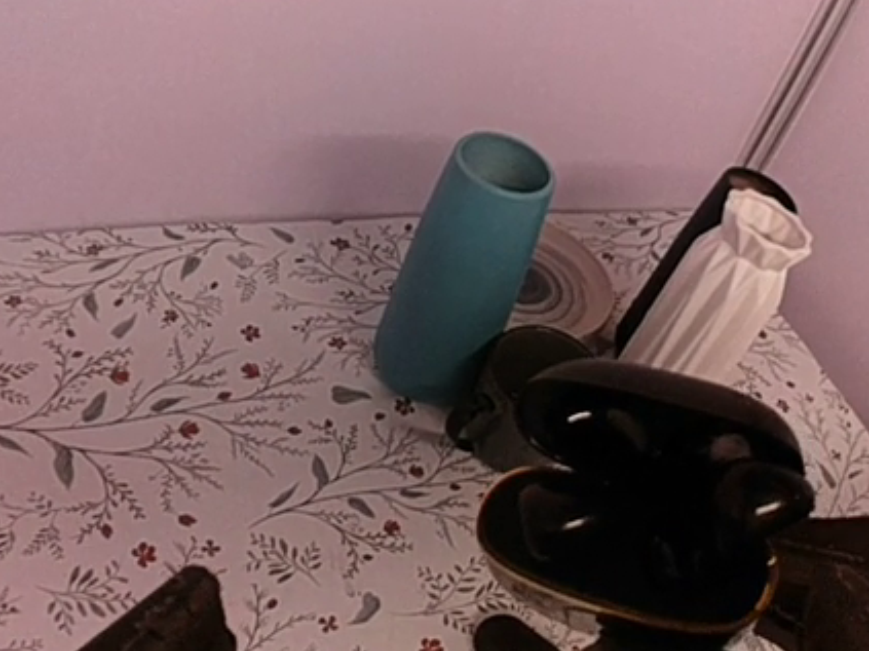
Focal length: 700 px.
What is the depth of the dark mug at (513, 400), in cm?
53.9
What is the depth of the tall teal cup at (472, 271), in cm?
48.6
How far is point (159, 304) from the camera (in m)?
0.541
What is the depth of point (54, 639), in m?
0.322
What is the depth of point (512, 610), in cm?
44.5
